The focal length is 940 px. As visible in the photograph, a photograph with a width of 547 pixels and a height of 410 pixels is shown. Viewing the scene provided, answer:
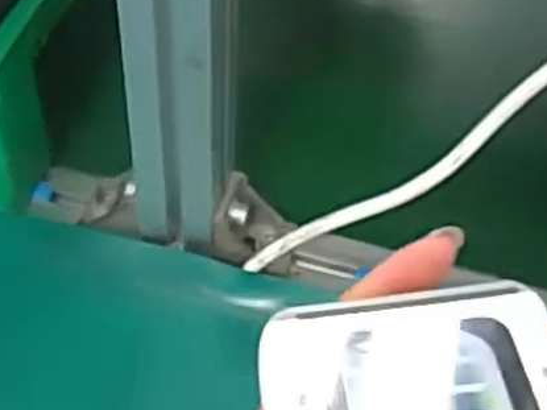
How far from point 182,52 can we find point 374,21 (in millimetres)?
308

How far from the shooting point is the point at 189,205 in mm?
464

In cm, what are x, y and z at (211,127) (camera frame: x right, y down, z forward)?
(-2.8, -3.5, 42.3)

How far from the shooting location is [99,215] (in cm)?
50.5

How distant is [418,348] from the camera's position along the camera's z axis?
25.1 cm

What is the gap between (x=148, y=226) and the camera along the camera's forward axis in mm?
486

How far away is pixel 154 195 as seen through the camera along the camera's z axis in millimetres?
468

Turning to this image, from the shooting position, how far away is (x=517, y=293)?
0.260 meters

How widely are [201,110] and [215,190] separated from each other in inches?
2.64

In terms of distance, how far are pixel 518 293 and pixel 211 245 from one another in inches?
9.42

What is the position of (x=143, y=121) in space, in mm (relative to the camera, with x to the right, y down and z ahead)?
(-60, -38, 427)

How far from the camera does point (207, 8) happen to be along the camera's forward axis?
0.370 meters

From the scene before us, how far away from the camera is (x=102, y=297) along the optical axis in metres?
0.844

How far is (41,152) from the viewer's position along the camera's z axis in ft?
1.696

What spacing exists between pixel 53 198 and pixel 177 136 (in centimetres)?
13.1

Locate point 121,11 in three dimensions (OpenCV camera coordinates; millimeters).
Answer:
(-62, -79, 380)
